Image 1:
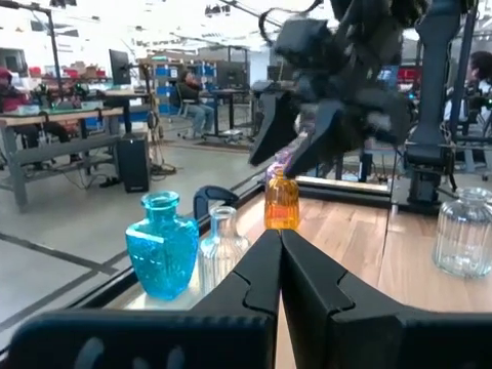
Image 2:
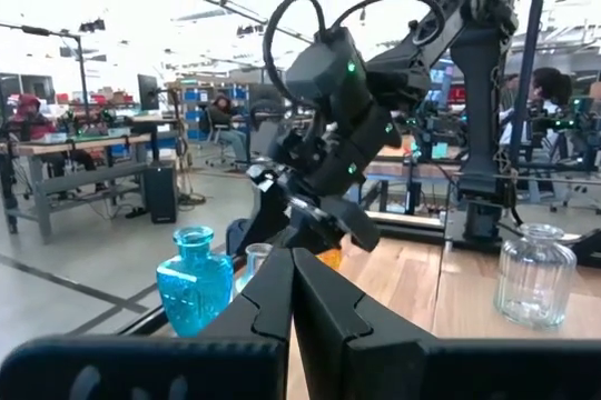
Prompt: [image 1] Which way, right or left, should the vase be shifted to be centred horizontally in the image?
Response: Right

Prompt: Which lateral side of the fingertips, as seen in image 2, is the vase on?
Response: Right

